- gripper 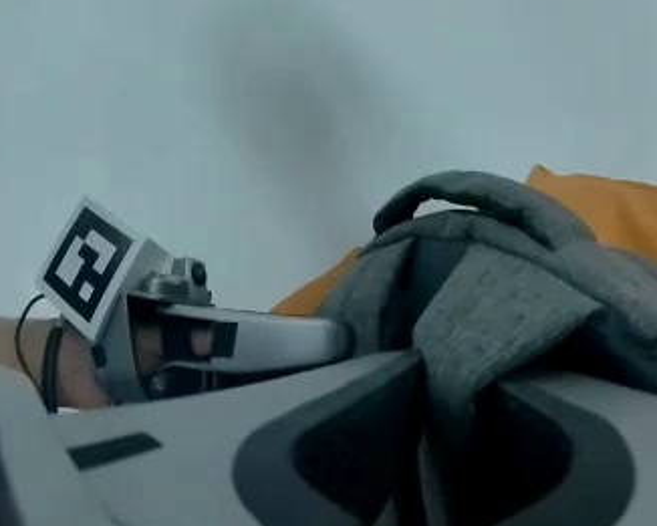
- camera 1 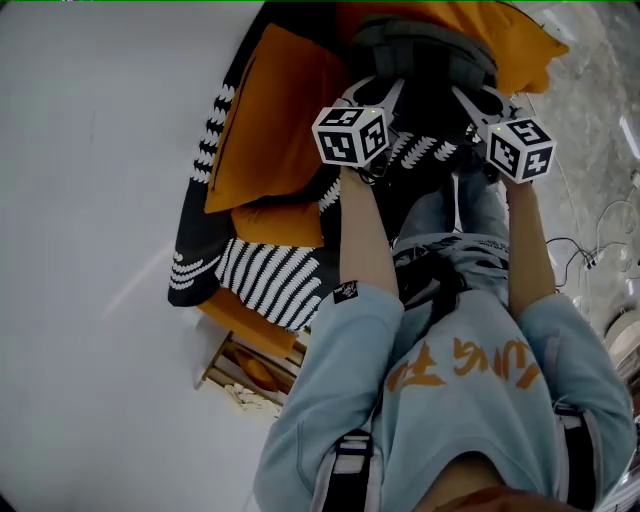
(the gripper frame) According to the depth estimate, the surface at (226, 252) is 0.586 m from the camera.
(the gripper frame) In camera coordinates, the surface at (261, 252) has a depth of 0.577 m.
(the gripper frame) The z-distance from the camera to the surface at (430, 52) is 0.400 m.
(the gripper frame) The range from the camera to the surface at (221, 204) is 0.552 m.
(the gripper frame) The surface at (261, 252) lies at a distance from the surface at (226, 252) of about 0.066 m.
